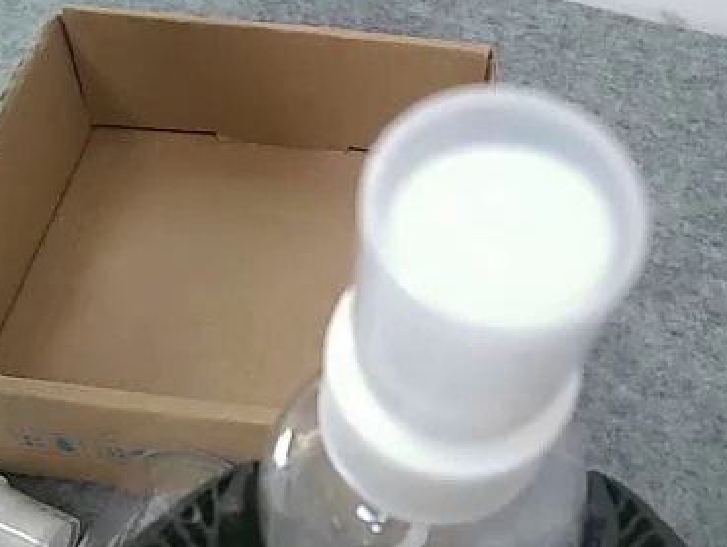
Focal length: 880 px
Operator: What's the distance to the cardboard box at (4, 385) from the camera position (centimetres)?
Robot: 22.1
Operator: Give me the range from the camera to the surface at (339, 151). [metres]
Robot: 0.334
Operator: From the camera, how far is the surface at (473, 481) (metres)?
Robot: 0.085
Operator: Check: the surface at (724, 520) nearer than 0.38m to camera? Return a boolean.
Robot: True
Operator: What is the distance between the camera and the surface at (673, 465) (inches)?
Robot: 10.1
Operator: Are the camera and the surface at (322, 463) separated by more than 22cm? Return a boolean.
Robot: False
